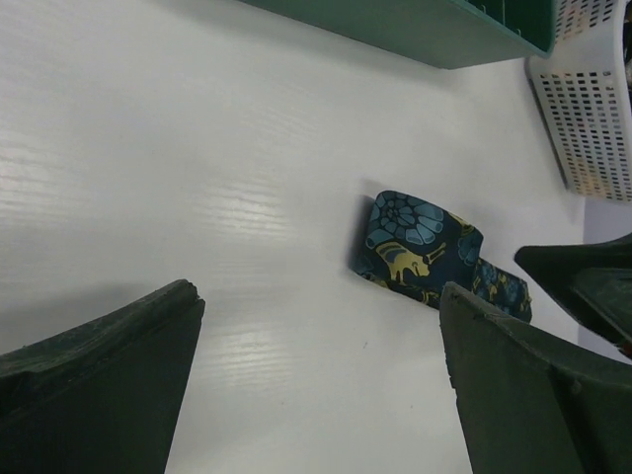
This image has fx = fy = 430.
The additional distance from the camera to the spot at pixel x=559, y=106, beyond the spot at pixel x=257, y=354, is 30 cm.
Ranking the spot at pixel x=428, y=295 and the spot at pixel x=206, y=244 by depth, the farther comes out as the spot at pixel x=428, y=295.
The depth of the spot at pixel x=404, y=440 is 34 cm.
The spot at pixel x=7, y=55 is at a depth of 15 cm.
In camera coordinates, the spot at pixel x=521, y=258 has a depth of 30 cm.
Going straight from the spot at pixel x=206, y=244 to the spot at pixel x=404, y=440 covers 24 cm.
